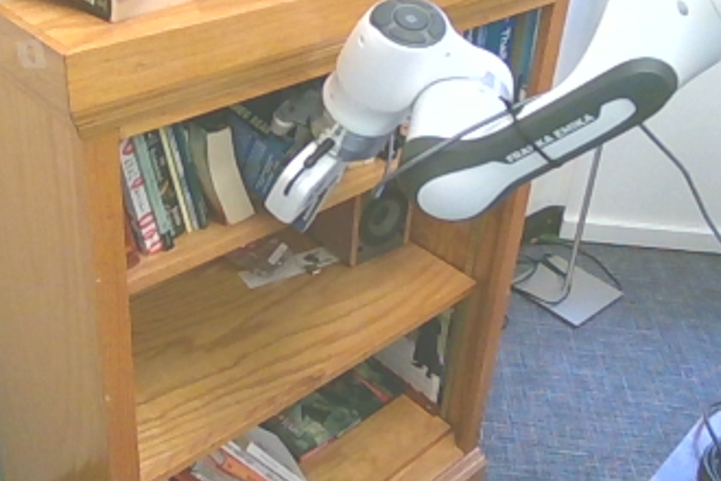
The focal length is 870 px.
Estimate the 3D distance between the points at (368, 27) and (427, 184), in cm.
15.6
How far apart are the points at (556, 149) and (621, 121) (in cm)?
5.7
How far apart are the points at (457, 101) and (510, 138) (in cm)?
8.5
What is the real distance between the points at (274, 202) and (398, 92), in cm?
19.3
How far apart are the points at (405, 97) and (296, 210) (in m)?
0.176
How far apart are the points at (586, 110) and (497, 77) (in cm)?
14.5
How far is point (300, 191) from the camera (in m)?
0.899
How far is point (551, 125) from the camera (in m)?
0.718
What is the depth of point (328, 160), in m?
0.911
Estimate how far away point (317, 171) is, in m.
0.900
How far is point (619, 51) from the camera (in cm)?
68.6
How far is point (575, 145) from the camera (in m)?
0.731
